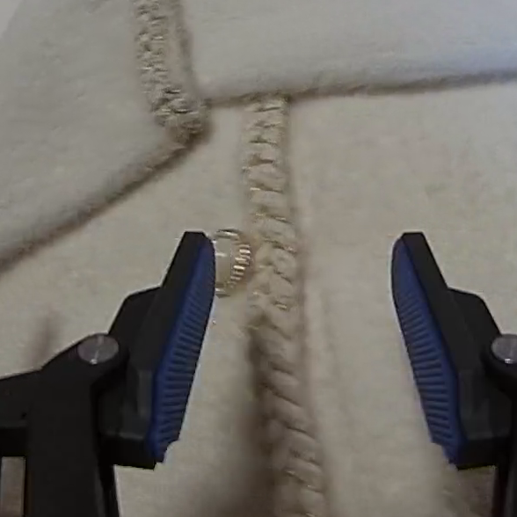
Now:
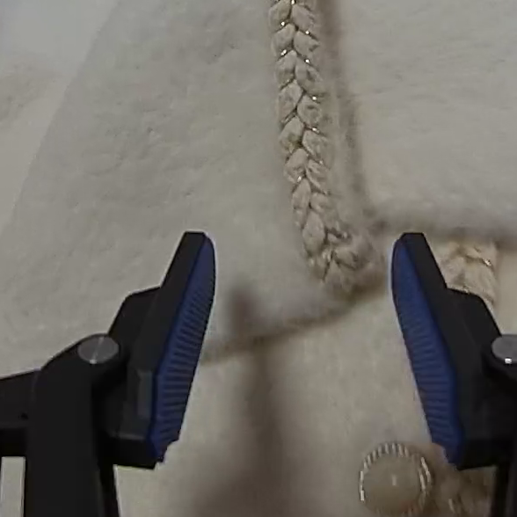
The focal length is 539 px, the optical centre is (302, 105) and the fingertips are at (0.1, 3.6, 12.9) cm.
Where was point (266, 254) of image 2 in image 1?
[127, 121]
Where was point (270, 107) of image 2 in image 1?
[130, 30]
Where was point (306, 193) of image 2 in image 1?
[151, 73]
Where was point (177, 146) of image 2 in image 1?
[71, 66]
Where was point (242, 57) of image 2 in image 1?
[112, 5]
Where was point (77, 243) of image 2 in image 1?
[2, 142]
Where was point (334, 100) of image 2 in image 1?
[172, 21]
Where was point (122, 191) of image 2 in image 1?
[34, 102]
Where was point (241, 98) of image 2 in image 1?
[112, 29]
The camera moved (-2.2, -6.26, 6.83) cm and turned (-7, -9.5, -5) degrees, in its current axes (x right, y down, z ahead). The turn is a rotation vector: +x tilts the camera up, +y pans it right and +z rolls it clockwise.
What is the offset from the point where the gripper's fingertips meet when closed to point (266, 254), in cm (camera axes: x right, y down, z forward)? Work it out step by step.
Match in image 1: (127, 121)
Lens distortion: small
Corrected for the turn = (127, 121) rotated by (7, 9.5, 5) degrees = (223, 45)
Parallax in y = 45 − 254 = -209 px
Pixels from centre = 45 − 105 = -60 px
Depth = (focal length × move down − pixels from centre × move ahead) / parallax = (539 × (-6.26) − (-60) × 6.83) / (-209) = (-3374.14 − (-409.8)) / (-209) = -2964.34 / (-209) = 14.2 cm
Right of the camera = (x − centre x) × depth / focal length = (266 − 302) × 14.2 / 539 = -0.9 cm
Down from the camera = (y − centre y) × depth / focal length = (254 − 105) × 14.2 / 539 = 3.9 cm
Offset = (right, down, depth) − fingertips = (-0.9, 3.9, 14.2) − (0.1, 3.6, 12.9) = (-1.0, 0.3, 1.3) cm
Would closing now pinch that exact spot? maybe
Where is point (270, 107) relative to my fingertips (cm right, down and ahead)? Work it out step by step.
Match in image 1: (130, 30)
Lens distortion: small
Corrected for the turn = (130, 30) rotated by (7, 9.5, 5) degrees = (231, -45)
Parallax in y = -45 − 107 = -152 px
Pixels from centre = -45 − 105 = -150 px
Depth = (focal length × move down − pixels from centre × move ahead) / parallax = (539 × (-6.26) − (-150) × 6.83) / (-152) = (-3374.14 − (-1024.5)) / (-152) = -2349.64 / (-152) = 15.5 cm
Right of the camera = (x − centre x) × depth / focal length = (270 − 302) × 15.5 / 539 = -0.9 cm
Down from the camera = (y − centre y) × depth / focal length = (107 − 105) × 15.5 / 539 = 0.1 cm
Offset = (right, down, depth) − fingertips = (-0.9, 0.1, 15.5) − (0.1, 3.6, 12.9) = (-1.0, -3.5, 2.6) cm
Would closing now pinch that exact spot? no
